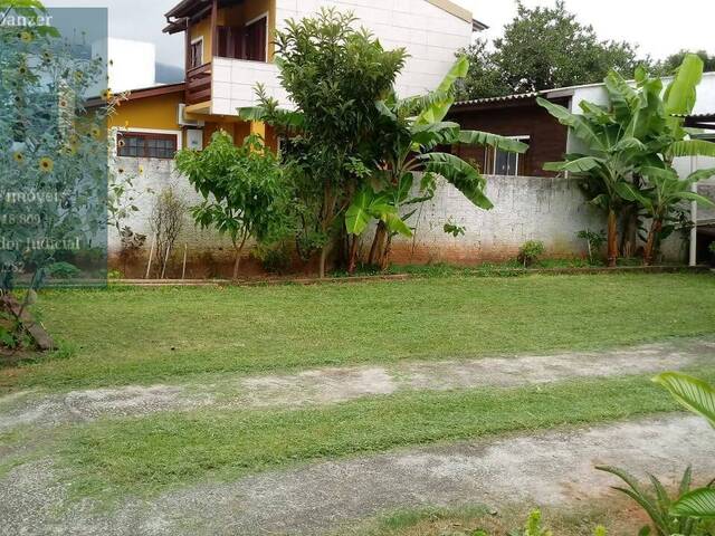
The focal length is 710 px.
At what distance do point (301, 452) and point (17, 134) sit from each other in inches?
152

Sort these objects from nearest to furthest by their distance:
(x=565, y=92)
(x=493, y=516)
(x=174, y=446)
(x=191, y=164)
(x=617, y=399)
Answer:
1. (x=493, y=516)
2. (x=174, y=446)
3. (x=617, y=399)
4. (x=191, y=164)
5. (x=565, y=92)

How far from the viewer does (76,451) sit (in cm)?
427

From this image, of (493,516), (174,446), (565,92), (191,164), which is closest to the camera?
(493,516)

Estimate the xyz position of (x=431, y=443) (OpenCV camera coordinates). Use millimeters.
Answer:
(480, 1136, 4613)

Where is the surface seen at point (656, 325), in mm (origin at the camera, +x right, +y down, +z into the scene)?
(3701, 713, 8852)

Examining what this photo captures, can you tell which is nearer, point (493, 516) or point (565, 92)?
point (493, 516)

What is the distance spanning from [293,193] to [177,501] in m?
7.70

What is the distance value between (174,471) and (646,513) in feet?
8.48

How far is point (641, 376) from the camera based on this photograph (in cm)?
650

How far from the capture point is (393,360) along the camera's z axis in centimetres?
677

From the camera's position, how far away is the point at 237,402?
5305 mm

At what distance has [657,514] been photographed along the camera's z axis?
3.48 meters

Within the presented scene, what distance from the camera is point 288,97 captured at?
35.9 feet

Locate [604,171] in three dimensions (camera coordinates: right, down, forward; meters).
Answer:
(4.78, -1.87, 13.81)

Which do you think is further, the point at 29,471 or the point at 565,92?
the point at 565,92

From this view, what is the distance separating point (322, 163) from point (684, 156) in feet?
26.9

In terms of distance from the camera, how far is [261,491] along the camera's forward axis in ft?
12.6

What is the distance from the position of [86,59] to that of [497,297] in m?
6.43

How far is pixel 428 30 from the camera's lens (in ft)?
64.8

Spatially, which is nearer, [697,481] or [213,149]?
[697,481]

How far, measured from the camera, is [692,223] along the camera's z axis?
14586mm

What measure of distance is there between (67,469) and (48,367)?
2.24m
